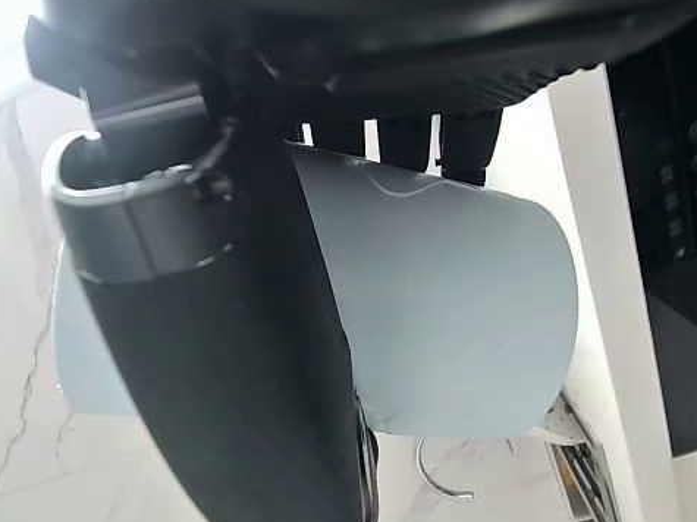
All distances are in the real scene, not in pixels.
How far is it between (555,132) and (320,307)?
0.980 feet

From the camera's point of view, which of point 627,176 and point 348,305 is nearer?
point 348,305

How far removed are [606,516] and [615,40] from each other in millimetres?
734

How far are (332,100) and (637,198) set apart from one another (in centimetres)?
37.5

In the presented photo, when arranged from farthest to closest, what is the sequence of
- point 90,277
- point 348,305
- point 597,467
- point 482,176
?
1. point 597,467
2. point 482,176
3. point 348,305
4. point 90,277

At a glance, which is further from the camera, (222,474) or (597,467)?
(597,467)

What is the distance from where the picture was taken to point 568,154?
31.6 cm

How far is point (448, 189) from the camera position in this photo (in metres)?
0.101

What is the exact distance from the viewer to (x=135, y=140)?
0.056 metres

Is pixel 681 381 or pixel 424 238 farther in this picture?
pixel 681 381

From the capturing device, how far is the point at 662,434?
0.429 metres

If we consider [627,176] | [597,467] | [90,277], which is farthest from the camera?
[597,467]

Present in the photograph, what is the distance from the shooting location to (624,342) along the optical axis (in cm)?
38.4

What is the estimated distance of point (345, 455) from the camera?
8.1cm

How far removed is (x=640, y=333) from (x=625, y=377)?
4.5cm

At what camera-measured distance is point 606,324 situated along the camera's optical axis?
1.232 ft

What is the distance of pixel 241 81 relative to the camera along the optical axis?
0.054 meters

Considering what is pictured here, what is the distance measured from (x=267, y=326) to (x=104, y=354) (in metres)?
0.054

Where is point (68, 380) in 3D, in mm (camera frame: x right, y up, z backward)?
(-63, -27, -100)

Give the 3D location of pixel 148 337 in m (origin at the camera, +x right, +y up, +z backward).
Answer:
(-0.027, -0.010, -0.061)

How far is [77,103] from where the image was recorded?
2.581 feet

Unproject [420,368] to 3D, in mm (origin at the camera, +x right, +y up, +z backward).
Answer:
(15, -23, -97)

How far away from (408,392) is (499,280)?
0.105ft
